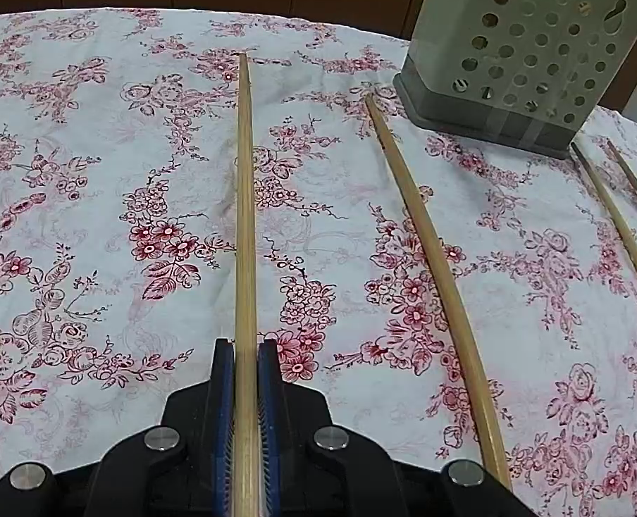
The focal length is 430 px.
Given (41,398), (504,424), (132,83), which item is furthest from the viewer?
(132,83)

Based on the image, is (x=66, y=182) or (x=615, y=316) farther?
(x=615, y=316)

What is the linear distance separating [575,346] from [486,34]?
0.505 feet

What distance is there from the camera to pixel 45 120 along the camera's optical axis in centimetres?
17.3

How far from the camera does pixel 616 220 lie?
234mm

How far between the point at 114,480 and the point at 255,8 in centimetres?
137.8

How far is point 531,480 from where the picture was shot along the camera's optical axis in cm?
12.3

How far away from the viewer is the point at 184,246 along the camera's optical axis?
0.487 ft

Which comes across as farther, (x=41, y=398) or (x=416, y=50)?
(x=416, y=50)

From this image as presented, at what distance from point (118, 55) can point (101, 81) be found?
0.105ft

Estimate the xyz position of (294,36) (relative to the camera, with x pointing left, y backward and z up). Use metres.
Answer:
(0.012, -0.274, 0.153)

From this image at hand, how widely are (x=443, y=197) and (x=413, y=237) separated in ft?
0.118

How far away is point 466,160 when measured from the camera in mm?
227

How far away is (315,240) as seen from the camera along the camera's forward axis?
6.47 inches

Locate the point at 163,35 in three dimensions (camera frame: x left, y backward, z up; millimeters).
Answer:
(97, -245, 147)

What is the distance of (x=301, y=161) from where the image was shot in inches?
7.56

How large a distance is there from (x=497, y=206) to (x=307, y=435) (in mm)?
168

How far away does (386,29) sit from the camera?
49.84 inches

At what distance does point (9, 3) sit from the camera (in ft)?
3.165

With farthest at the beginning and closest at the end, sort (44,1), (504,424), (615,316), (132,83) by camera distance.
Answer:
(44,1) > (132,83) > (615,316) > (504,424)

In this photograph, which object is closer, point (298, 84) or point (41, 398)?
point (41, 398)

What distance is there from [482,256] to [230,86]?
15.5cm

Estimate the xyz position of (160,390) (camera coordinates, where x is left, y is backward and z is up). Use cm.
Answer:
(4.4, -11.6, -3.9)
